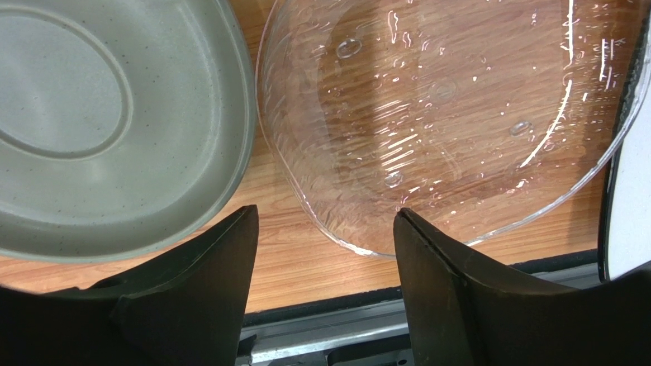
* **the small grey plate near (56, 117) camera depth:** 13.6 cm.
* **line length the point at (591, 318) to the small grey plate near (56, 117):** 16.9 cm.
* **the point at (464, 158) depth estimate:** 17.4 cm.
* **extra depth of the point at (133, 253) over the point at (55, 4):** 4.5 cm.
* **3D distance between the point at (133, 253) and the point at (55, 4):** 10.1 cm.
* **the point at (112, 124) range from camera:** 14.1 cm.
